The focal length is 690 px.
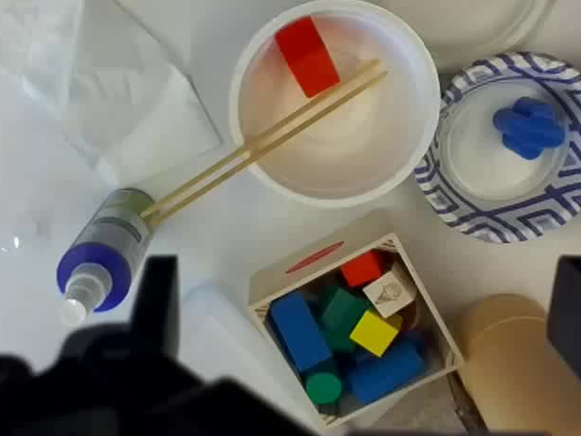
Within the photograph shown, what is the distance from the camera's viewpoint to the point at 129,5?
54.0 cm

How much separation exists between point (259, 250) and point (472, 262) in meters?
0.187

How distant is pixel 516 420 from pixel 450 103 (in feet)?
0.785

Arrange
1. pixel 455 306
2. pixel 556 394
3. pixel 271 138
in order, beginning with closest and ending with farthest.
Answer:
pixel 556 394, pixel 271 138, pixel 455 306

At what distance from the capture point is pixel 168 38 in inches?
21.63

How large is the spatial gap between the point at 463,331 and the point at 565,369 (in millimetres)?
113

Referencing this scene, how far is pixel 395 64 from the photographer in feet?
1.762

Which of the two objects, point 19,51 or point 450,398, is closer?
point 19,51

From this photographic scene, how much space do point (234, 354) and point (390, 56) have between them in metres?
0.283

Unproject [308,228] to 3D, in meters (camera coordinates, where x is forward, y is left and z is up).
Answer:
(0.606, -0.015, -0.009)

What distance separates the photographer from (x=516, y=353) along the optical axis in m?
0.548

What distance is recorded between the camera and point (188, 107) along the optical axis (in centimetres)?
56.3

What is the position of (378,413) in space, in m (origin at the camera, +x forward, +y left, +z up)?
(0.635, -0.077, -0.176)

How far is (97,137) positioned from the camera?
0.566m

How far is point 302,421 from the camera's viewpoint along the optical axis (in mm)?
621

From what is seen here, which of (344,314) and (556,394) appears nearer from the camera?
(556,394)

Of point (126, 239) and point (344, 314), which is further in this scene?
point (344, 314)

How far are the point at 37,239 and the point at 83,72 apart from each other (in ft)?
0.520

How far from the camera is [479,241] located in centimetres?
61.8

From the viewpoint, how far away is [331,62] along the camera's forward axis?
551 mm

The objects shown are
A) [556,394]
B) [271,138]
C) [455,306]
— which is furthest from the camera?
[455,306]

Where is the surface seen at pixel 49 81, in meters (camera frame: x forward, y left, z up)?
(0.550, 0.198, 0.112)

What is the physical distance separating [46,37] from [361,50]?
0.251 m
